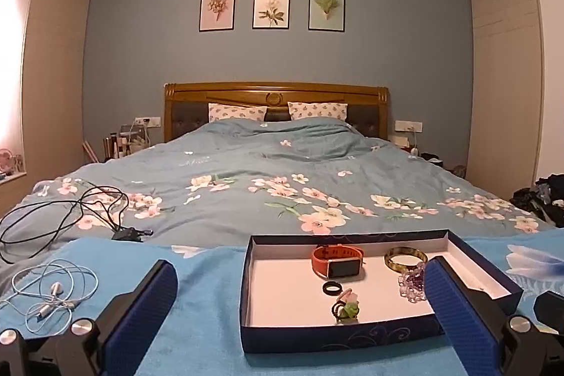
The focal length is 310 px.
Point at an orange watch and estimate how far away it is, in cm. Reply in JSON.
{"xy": [338, 260], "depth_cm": 35.0}
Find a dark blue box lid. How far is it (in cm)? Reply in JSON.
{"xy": [336, 339], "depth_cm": 23.4}
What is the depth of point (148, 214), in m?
0.780
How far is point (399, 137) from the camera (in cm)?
248.9
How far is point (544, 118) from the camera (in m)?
1.553
